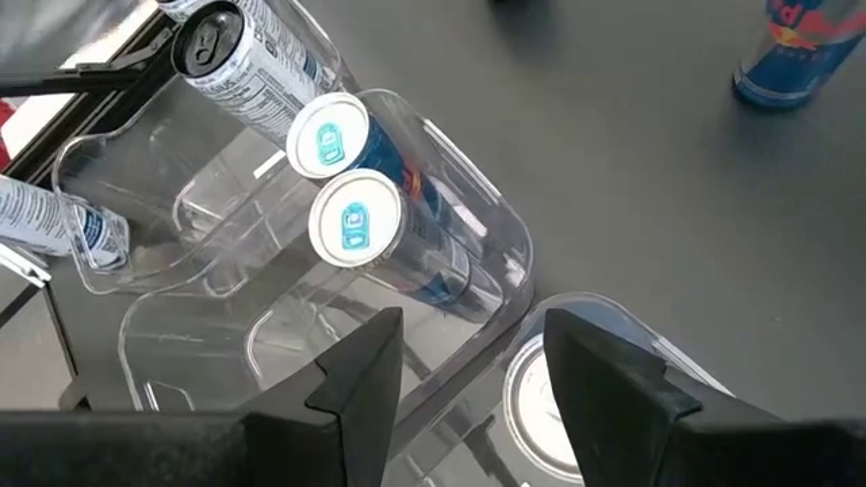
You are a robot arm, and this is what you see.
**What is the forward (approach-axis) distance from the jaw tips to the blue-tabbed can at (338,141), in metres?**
Something like 0.146 m.

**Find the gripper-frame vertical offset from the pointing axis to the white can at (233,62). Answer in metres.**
In the gripper's frame, the vertical correction needed to align with the white can at (233,62) is 0.067 m up.

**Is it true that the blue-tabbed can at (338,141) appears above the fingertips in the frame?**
Yes.

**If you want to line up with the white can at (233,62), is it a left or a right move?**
Left!

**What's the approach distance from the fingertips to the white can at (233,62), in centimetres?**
About 18.0 cm, forward only.

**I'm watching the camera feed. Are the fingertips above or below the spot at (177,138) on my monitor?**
The fingertips appear below the spot at (177,138) in the picture.

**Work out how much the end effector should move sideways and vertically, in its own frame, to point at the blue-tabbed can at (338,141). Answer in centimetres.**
In the gripper's own frame, pointing the fingers straight at the blue-tabbed can at (338,141) calls for a shift of 6.2 cm left and 2.6 cm up.

